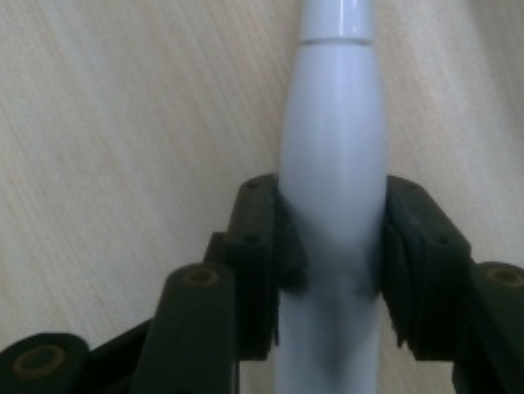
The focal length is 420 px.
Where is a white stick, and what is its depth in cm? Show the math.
Position in the image: (334, 180)
Opposite edges: (279, 178), (384, 180)
Apparent size = √((384 − 279)² + (180 − 178)²) = 105 px
Physical size ≈ 2.2 cm
Depth = focal length × physical size / apparent size = 420 × 2.2 / 105 = 8.8 cm
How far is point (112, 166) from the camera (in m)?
0.11
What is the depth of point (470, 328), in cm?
6.9
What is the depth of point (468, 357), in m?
0.07
